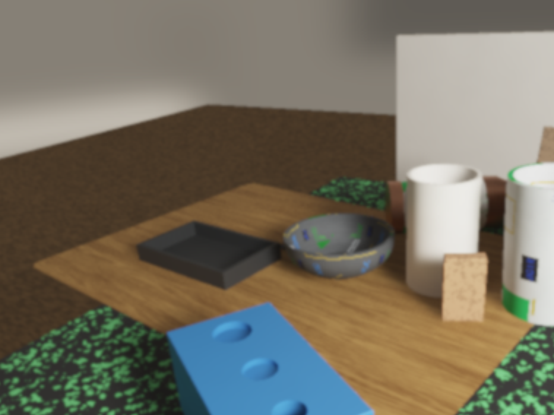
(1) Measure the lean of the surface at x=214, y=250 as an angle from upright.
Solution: Roughly 90°.
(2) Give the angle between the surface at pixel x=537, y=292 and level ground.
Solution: Roughly 88°.
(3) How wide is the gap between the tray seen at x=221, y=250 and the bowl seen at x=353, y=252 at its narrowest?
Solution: Roughly 0.6 inches.
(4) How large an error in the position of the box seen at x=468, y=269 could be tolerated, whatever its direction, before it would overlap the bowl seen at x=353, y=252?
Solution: Roughly 3.1 inches.
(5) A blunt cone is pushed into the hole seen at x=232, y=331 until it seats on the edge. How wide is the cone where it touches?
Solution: Roughly 1.0 inches.
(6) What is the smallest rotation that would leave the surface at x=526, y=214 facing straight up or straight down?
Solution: Roughly 88°.
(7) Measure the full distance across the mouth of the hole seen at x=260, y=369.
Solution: Roughly 0.9 inches.
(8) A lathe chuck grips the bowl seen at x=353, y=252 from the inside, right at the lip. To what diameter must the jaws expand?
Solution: Roughly 4.2 inches.
